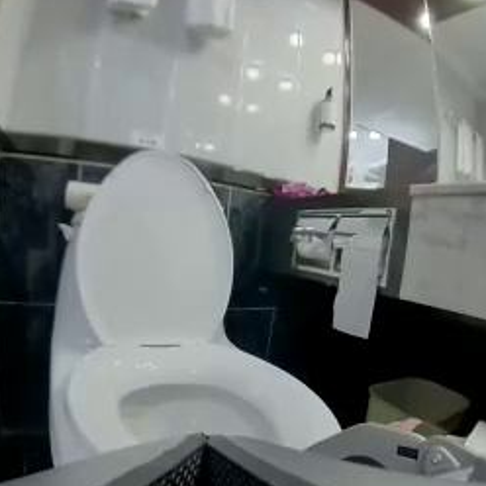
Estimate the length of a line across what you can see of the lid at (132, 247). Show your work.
Actual size ≈ 35.0 cm
Edge pixels: (77, 247), (232, 247)
Size in pixels = 232 - 77 = 155 px
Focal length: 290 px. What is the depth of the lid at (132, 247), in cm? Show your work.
Distance = focal length * actual size / size in pixels = 290 * 35.0 / 155 = 65.5 cm
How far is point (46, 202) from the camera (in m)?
0.731
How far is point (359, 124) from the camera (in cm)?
105.3
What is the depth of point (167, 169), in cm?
66.0
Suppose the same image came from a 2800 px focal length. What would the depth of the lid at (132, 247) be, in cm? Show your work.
Distance = focal length * actual size / size in pixels = 2800 * 35.0 / 155 = 632.3 cm
